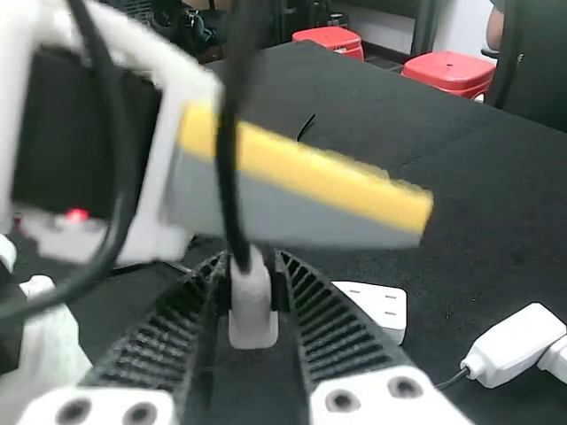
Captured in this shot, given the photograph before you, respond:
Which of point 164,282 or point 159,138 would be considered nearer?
point 159,138

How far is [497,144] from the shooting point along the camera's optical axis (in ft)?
1.352

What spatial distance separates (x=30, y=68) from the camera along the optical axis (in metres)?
0.078

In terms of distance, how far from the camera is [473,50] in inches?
66.23

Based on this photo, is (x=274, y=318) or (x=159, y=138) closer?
(x=159, y=138)

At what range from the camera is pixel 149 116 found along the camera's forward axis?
0.086 metres

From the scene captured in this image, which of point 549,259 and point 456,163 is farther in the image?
point 456,163

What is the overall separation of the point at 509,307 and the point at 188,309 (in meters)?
0.233

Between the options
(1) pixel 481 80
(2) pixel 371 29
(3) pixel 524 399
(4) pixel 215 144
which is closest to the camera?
(4) pixel 215 144

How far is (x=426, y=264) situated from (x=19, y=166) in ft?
0.870

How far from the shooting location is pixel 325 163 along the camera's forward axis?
9.0cm

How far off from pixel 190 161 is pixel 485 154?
1.271 ft

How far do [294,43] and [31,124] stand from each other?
691mm

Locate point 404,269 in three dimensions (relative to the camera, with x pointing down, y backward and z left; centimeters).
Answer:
(4.5, -28.6, -8.9)

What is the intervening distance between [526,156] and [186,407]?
41.8 centimetres

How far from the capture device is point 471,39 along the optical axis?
1671 mm

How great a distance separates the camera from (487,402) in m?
0.211

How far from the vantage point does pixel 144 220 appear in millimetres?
89

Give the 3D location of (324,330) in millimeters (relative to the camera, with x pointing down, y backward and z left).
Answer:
(29, -95, -11)

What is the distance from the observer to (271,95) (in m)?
0.542

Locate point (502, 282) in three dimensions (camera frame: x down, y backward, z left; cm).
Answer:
(5.2, -27.3, -15.1)

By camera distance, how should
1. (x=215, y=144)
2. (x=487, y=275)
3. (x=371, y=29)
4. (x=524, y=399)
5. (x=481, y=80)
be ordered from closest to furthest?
(x=215, y=144) → (x=524, y=399) → (x=487, y=275) → (x=481, y=80) → (x=371, y=29)

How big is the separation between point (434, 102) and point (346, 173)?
45.9 cm
